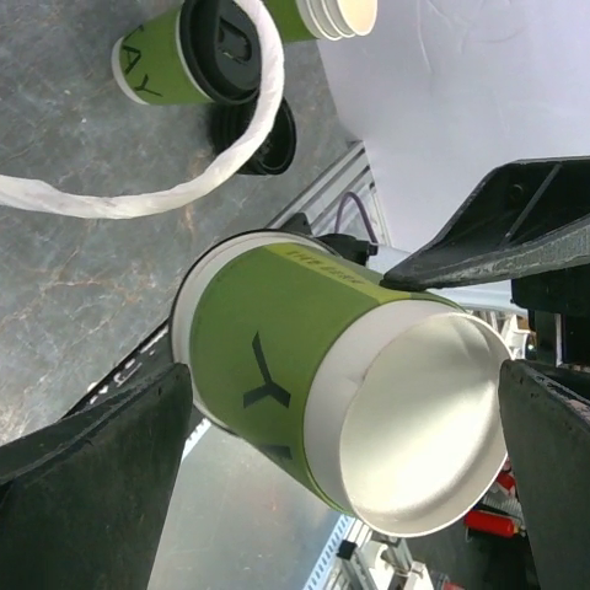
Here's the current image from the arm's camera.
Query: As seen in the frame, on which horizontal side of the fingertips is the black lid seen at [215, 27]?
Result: left
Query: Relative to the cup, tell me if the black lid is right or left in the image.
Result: left
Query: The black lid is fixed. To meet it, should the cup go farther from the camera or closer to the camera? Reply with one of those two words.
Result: farther
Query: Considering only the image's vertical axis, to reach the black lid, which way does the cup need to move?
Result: up
